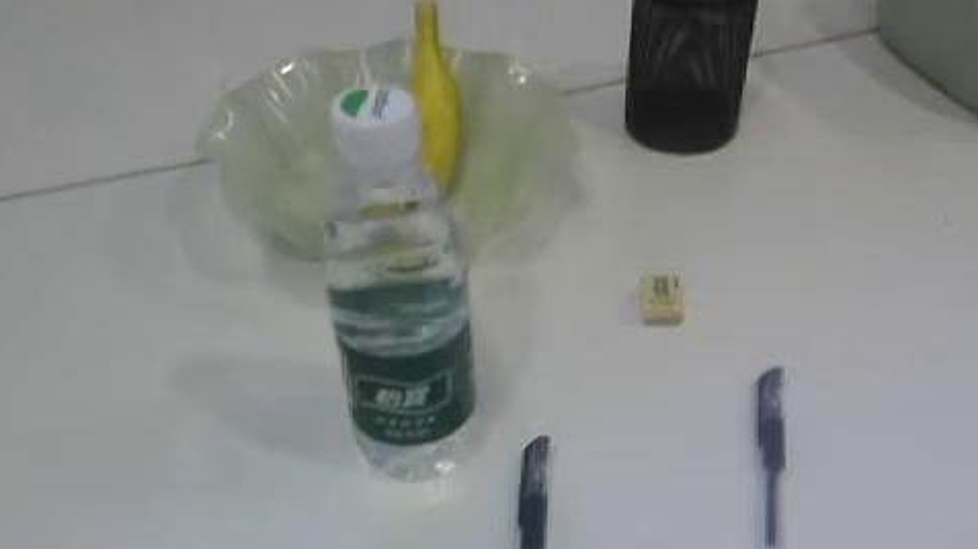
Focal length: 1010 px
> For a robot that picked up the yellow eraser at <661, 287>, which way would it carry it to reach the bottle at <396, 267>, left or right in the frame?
left
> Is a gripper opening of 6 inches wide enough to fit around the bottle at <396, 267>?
yes
